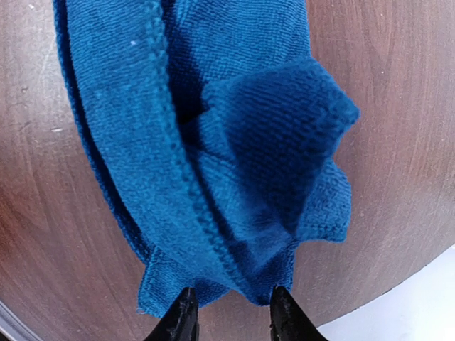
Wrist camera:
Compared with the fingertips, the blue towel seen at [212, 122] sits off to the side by 0.6 centimeters left.
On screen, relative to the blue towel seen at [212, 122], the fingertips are lower.
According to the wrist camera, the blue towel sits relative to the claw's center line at 7.3 centimeters up.
